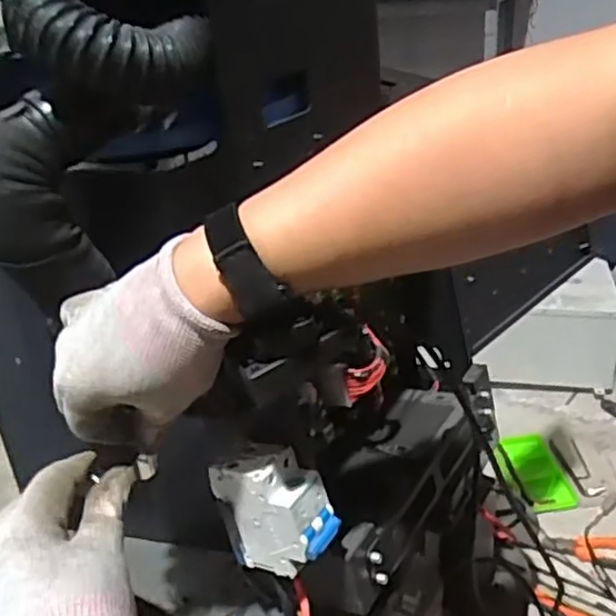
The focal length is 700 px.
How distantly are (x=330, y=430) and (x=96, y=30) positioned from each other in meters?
0.358

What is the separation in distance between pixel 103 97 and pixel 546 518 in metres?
1.014

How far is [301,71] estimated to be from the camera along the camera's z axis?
0.571 meters

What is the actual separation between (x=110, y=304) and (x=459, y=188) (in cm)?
19.4

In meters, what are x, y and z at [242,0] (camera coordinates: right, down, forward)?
(-0.046, -0.220, 0.495)

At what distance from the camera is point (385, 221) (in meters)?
0.352

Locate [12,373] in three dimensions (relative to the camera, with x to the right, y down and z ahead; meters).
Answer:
(-0.244, 0.053, 0.589)

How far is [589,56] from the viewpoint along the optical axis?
0.335 m

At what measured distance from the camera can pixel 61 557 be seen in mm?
337

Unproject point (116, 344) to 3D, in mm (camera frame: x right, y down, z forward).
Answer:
(-100, 19, 370)

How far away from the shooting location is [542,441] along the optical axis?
4.289ft

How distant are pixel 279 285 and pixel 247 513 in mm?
183

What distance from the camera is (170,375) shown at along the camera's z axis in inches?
14.81

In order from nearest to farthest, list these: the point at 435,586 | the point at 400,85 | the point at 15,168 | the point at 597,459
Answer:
the point at 15,168 → the point at 435,586 → the point at 597,459 → the point at 400,85

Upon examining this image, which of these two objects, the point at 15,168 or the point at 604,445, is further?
the point at 604,445

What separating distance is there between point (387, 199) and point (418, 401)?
1.210ft

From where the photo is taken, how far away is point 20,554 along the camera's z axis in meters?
0.329

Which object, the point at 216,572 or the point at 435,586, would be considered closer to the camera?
the point at 216,572

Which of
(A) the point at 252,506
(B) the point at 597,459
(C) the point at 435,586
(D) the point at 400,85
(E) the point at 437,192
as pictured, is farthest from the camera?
(D) the point at 400,85

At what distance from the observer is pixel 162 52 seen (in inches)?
15.87

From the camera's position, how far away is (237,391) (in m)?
0.435

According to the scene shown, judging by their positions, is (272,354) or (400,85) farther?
(400,85)

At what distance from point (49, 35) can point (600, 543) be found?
3.513 ft
